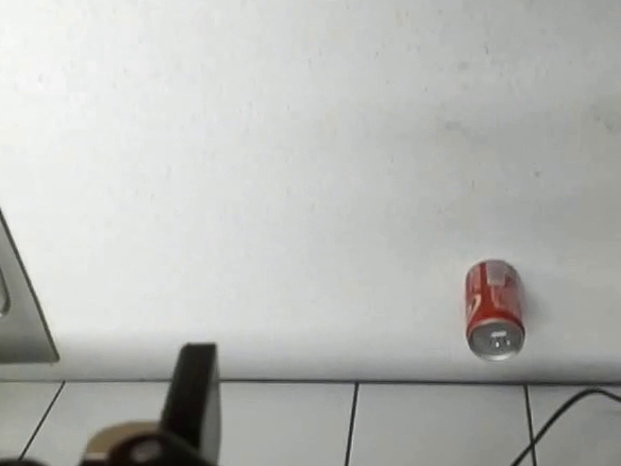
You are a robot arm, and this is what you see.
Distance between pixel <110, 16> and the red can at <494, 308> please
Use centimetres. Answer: About 46.6 cm.
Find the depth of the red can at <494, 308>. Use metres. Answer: 0.769 m or so.
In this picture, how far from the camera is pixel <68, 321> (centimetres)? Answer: 96.6 cm.
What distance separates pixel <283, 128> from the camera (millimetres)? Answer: That's 786 mm.
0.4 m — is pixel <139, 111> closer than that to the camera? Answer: no
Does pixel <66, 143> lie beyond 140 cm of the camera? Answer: no
